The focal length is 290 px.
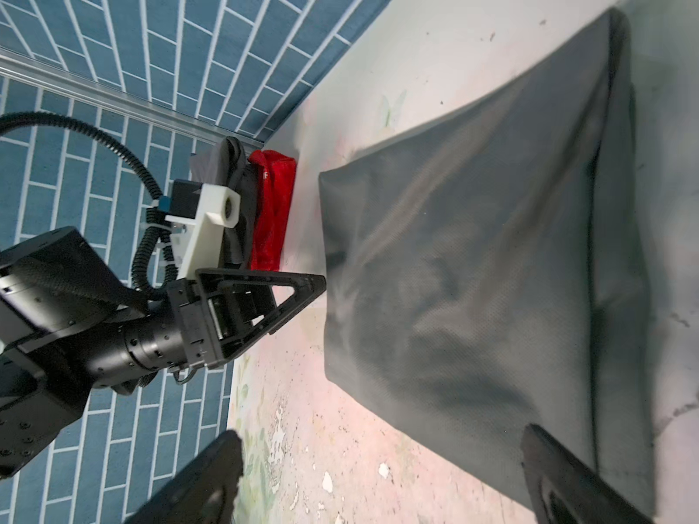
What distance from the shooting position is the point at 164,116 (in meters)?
0.688

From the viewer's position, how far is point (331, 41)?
0.423 meters

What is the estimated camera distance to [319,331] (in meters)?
0.352

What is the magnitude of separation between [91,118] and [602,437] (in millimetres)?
880

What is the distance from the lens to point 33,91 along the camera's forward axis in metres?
0.610

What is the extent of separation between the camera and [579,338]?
0.121 meters

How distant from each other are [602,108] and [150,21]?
22.17 inches

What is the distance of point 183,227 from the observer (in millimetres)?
252

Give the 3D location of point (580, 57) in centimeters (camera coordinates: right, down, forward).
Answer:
(11.1, -9.1, 13.4)

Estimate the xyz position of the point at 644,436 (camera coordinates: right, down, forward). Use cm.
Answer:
(11.1, 6.2, 9.9)

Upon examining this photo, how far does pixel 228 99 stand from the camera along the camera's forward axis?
0.612m

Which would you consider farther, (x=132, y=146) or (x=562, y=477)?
(x=132, y=146)

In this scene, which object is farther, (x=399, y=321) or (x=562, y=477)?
(x=399, y=321)

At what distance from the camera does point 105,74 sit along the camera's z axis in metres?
0.597

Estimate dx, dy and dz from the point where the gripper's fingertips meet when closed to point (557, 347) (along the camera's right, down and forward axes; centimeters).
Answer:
(8.9, -1.7, 3.5)

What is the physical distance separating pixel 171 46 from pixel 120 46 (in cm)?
9.0

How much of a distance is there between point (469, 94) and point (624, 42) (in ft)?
0.288

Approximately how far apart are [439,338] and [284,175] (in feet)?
1.242

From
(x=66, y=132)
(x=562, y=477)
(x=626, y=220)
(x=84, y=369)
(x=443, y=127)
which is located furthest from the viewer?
(x=66, y=132)

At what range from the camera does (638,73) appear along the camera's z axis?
0.120 meters

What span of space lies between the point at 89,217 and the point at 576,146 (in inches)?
31.68

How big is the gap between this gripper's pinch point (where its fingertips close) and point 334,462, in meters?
0.238

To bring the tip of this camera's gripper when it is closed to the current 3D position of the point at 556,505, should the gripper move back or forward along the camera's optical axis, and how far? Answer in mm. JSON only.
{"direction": "back", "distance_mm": 23}

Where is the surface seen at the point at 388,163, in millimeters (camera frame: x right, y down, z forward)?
(33, -75, 244)

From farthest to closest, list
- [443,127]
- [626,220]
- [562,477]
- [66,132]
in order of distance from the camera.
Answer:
[66,132], [443,127], [626,220], [562,477]

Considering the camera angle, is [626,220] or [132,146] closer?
[626,220]

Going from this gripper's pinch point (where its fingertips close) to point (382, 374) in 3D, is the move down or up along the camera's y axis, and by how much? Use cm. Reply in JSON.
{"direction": "down", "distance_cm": 2.6}
